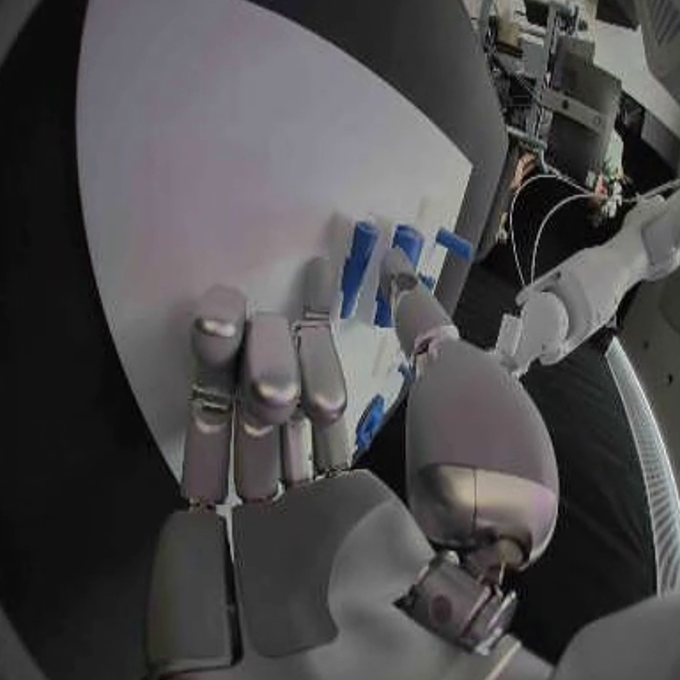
Prompt: In this image, is the board at 236,144 over 5 cm away from the camera? (Y/N)
Response: Y.

Prompt: Camera-to-pixel 275,82 range, in cm?
Response: 6.7

Prompt: How much is the distance from the board at 236,144 to pixel 172,216, in cm?
Response: 3.0

Prompt: Pixel 169,213: less than 3 cm from camera? (Y/N)
Response: N.

